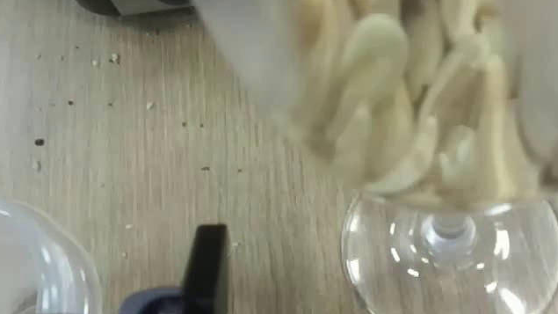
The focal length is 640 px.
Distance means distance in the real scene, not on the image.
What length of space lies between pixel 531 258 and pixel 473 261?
0.019 metres

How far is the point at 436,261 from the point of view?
8.83 inches

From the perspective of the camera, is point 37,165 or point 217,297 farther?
point 37,165

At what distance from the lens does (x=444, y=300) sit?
0.717 feet

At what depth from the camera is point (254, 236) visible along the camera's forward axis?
24.9 centimetres

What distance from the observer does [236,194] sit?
0.259 meters

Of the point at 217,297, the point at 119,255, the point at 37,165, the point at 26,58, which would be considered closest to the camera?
the point at 217,297

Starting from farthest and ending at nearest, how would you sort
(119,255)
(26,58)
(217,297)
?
(26,58) > (119,255) > (217,297)

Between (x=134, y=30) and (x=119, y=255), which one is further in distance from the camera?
(x=134, y=30)

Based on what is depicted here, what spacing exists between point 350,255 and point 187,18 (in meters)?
0.140

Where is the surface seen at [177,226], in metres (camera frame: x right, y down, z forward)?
(-0.041, 0.028, 0.260)

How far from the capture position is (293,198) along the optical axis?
0.825 ft

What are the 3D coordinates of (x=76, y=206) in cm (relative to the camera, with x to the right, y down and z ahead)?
(-8.7, 2.1, 27.8)

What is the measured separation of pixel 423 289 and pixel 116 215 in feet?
0.425

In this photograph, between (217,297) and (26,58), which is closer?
(217,297)

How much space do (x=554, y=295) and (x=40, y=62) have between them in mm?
249

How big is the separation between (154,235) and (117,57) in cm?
9.3

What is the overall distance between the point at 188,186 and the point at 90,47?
9.5cm

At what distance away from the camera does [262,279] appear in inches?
9.49

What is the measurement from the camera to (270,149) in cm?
26.3

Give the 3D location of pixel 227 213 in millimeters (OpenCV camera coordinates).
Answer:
(-21, 22, 257)

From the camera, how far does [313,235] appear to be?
243 millimetres

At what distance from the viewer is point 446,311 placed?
0.216m
